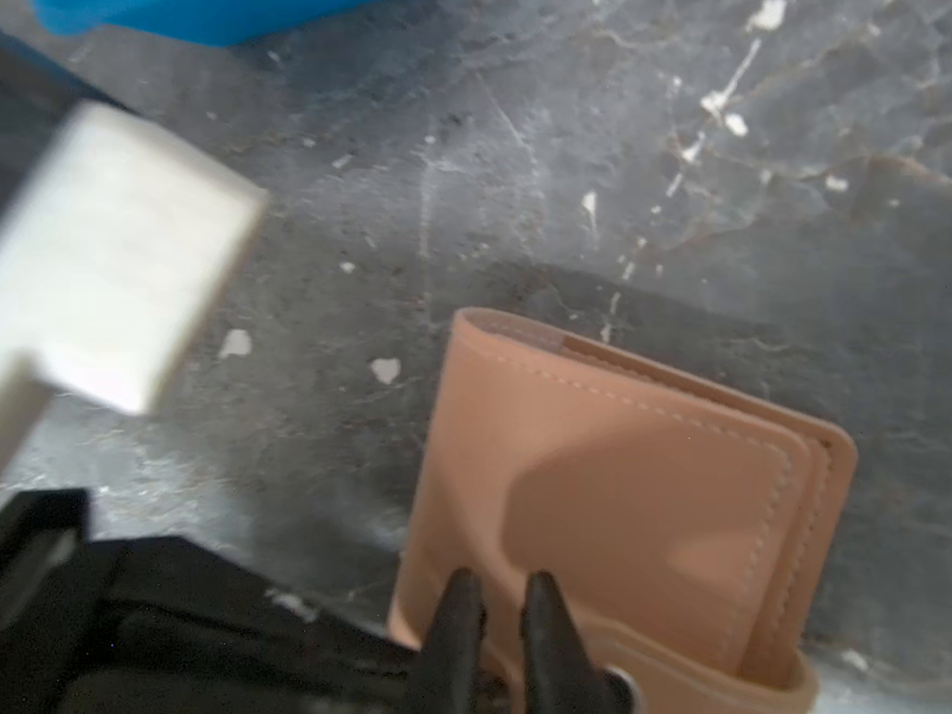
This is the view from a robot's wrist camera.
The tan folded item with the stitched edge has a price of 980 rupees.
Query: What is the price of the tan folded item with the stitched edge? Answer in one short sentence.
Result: Its price is 980 rupees.
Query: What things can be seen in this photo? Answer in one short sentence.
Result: A tan stitched wallet-like item, a blurry white block-shaped object, a bright blue object, and black gripper parts are in view on a grey, marked surface.
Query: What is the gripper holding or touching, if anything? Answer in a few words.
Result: Apparently the tan wallet-like item
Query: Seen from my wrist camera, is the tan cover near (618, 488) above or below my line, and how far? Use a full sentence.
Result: According to the wrist camera, the tan cover near (618, 488) sits relative to the claw's center line at 1.1 cm up.
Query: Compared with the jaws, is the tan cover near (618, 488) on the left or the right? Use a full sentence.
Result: To reach the tan cover near (618, 488), the hand has to go right.
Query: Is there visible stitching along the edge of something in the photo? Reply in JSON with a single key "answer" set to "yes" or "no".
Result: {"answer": "yes"}
